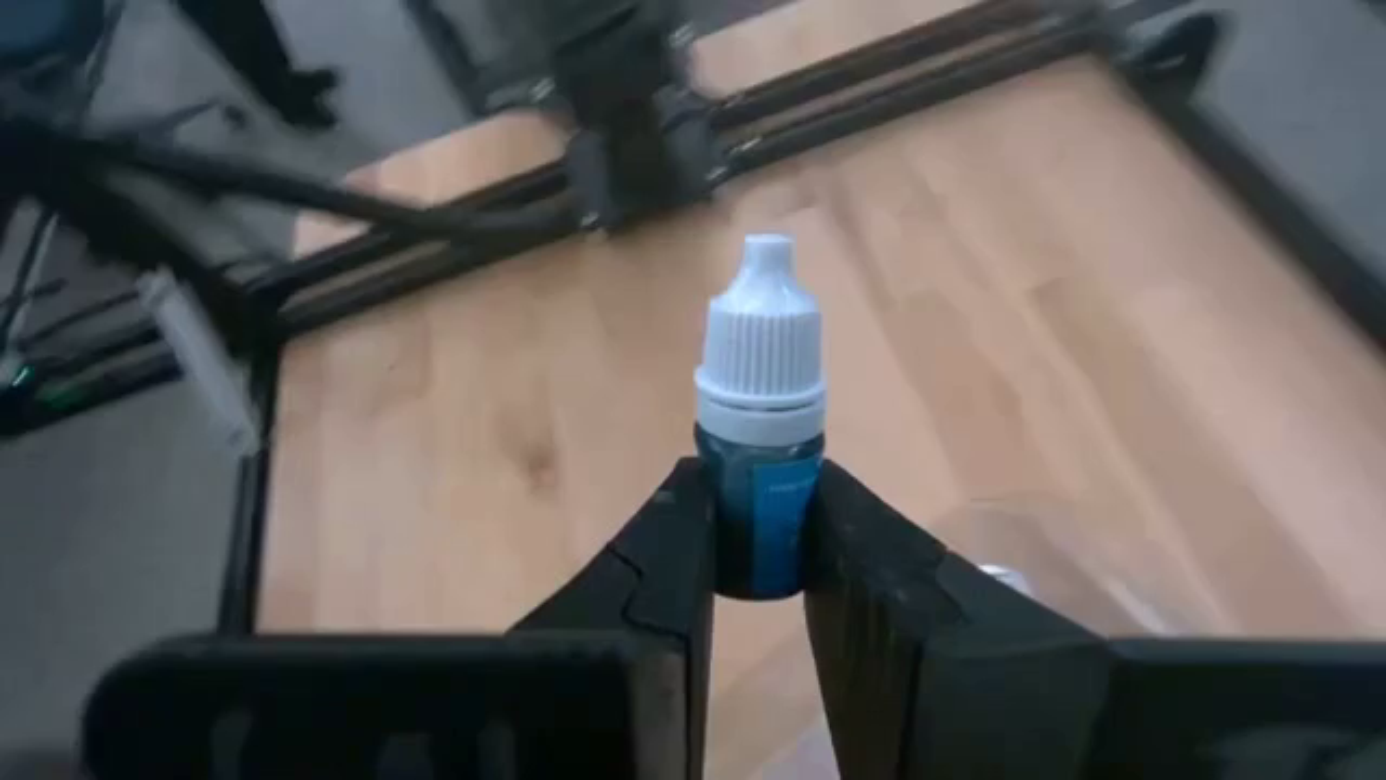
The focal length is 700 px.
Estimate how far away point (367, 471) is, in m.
0.51
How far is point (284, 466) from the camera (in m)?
0.53
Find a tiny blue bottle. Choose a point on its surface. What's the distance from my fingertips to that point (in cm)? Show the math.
Where the fingertips would meet: pixel (758, 504), depth: about 10.9 cm
Tiny blue bottle: pixel (759, 434), depth: about 8.9 cm
Ahead = object depth - fingertip depth = 8.9 - 10.9 = -2.0 cm
Right of the fingertips: about -0.2 cm
Down from the fingertips: about -1.2 cm
Straight-line distance = sqrt(ahead^2 + right^2 + down^2) = sqrt((-2.0)^2 + (-0.2)^2 + (-1.2)^2) = 2.3 cm
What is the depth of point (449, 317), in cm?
57.0
